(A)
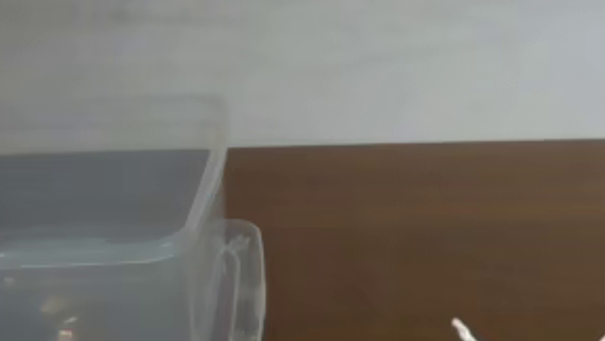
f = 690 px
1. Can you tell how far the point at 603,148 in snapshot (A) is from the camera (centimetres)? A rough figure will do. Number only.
60
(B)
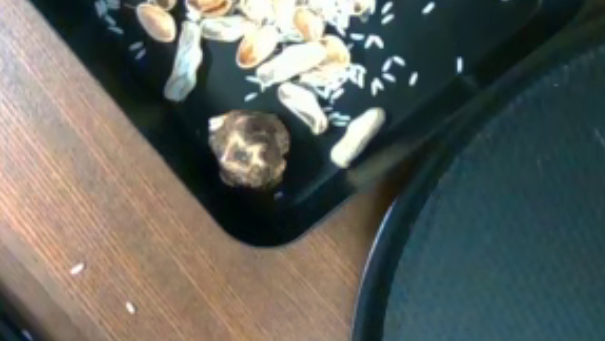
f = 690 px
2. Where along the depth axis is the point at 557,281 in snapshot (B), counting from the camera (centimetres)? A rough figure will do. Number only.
32
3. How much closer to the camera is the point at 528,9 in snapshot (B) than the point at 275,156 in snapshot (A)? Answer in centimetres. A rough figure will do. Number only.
30
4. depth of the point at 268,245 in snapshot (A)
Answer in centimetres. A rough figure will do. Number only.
48
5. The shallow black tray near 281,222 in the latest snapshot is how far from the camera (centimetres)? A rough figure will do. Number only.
33
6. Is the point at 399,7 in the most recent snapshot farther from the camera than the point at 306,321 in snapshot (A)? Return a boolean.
false
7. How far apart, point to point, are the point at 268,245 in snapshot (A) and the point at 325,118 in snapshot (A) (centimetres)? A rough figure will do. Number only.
18
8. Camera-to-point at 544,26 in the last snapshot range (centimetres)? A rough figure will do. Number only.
31
